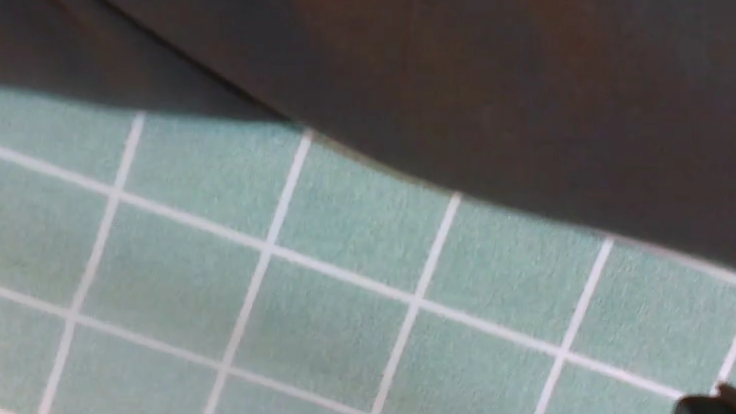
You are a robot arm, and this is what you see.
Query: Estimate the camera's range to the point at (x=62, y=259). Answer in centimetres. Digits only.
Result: 28.3
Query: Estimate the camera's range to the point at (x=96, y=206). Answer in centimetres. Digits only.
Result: 28.0
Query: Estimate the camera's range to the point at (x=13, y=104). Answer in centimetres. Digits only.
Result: 27.7
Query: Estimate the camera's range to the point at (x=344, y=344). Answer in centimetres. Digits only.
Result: 28.2
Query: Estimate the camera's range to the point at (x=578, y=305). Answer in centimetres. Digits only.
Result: 27.7
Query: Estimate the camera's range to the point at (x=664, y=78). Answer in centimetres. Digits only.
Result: 26.6
